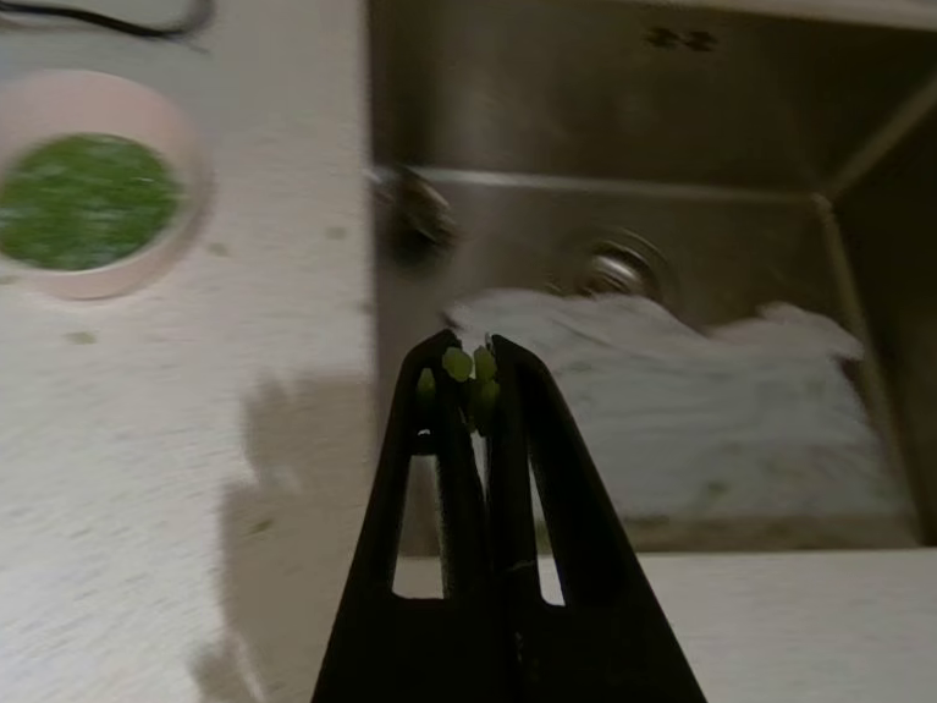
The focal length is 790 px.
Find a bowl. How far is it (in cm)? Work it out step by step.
Position in the image: (50, 104)
Edges: (13, 271), (140, 86)
Span in pixels = √((140 − 13)² + (271 − 86)²) = 224 px
Real span ≈ 11.8 cm
Distance from the camera = focal length × real span / span in pixels = 790 × 11.8 / 224 = 41.6 cm
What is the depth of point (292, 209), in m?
0.444
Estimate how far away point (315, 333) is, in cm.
42.2
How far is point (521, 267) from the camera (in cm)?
72.4
